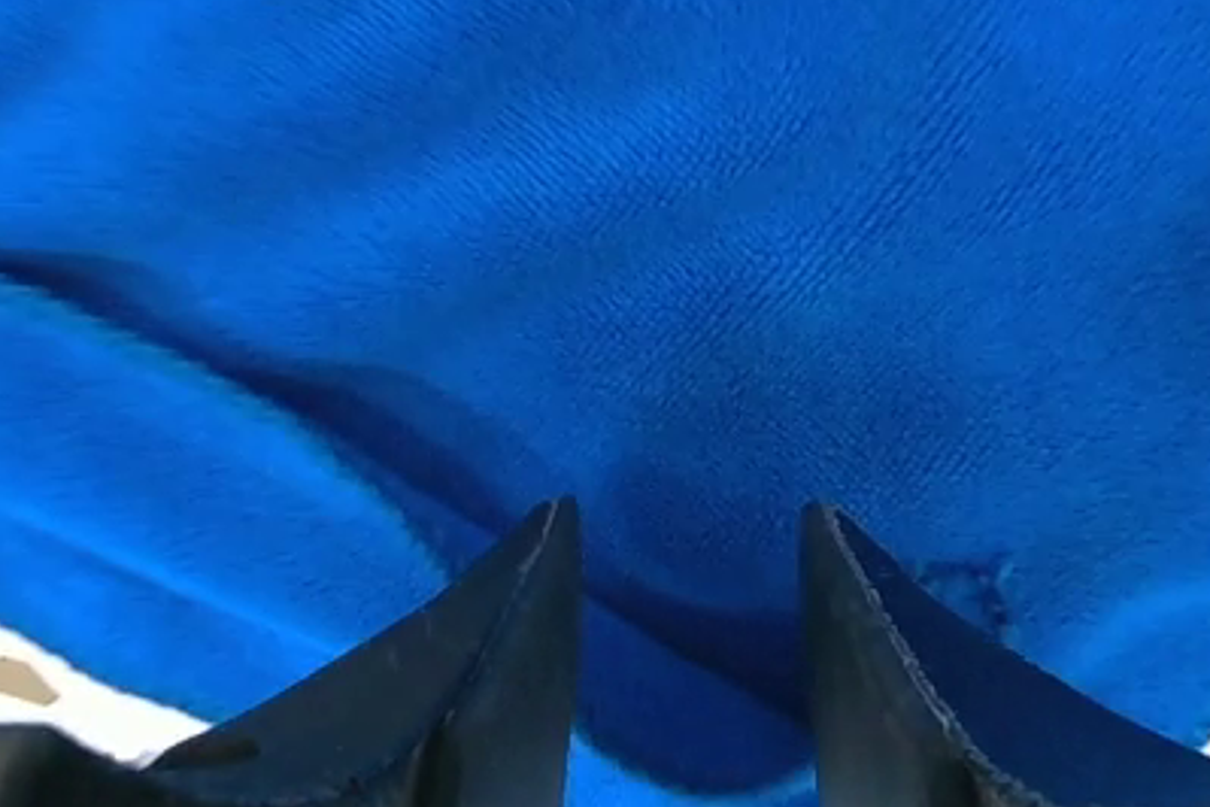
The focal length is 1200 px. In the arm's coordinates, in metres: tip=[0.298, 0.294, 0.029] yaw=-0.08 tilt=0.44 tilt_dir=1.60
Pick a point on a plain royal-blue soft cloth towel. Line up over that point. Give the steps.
Plain royal-blue soft cloth towel: pixel (319, 110)
Going straight down, the gripper lands at: (692, 479)
Gap right in the picture ≈ -0.044 m
Gap up in the picture ≈ 0.050 m
Picture right, in the arm's axes = (cos(yaw), sin(yaw)) = (cos(-0.08), sin(-0.08)) = (0.997, -0.080)
Picture up, in the arm's axes = (-sin(yaw), cos(yaw)) = (0.080, 0.997)
Move = gap right × picture right + gap up × picture up = -0.044 × (0.997, -0.080) + 0.050 × (0.080, 0.997) = (-0.040, 0.053) m
Target = tip + move = (0.298, 0.294) + (-0.040, 0.053) = (0.258, 0.347) m
Length of the move = √((-0.040)² + 0.053²) = 0.066 m
Lined up before the move (within 0.02 m)? 0.066 ≥ 0.02, so no
